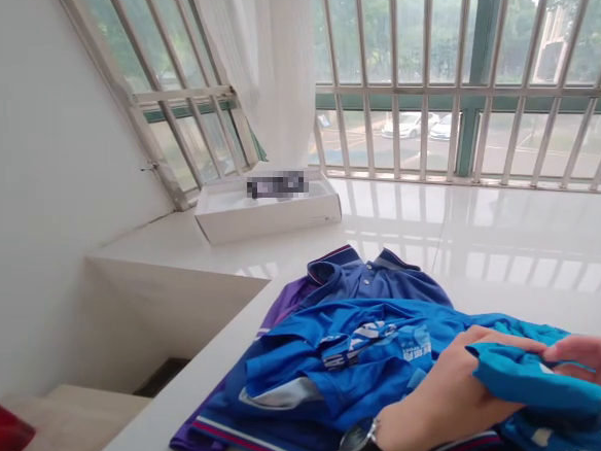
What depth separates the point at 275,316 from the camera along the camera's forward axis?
0.55m

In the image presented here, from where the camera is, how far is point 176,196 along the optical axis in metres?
1.22

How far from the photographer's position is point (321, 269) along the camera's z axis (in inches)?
22.68

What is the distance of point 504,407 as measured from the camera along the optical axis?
9.55 inches

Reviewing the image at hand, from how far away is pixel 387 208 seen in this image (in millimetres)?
1309

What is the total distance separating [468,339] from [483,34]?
3.444 feet

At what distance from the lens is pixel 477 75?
2.720 feet

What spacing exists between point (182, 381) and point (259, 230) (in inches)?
21.14

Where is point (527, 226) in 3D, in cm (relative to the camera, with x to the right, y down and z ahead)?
(87.8, 1.7, 106.7)

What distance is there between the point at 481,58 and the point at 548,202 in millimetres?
683

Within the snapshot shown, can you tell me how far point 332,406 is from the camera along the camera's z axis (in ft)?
1.17

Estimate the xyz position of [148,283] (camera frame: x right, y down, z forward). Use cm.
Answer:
(-46.8, 24.7, 130.2)

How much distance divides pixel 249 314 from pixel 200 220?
0.42m

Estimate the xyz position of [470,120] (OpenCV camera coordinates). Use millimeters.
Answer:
(554, -464, 926)

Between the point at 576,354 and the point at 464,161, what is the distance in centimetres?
96.3

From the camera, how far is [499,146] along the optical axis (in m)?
0.91

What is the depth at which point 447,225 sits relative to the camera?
1.25 m
